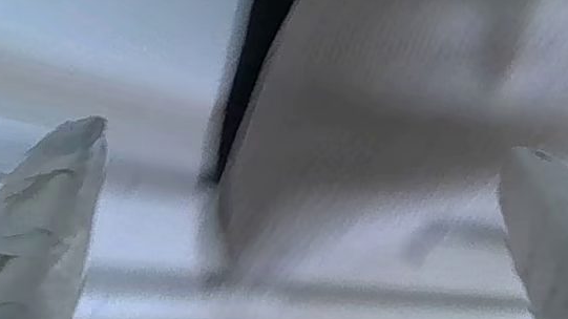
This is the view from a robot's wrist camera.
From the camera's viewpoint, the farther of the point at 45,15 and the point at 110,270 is the point at 110,270.
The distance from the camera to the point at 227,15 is 23.7 cm.
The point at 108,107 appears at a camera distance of 22.9 cm.
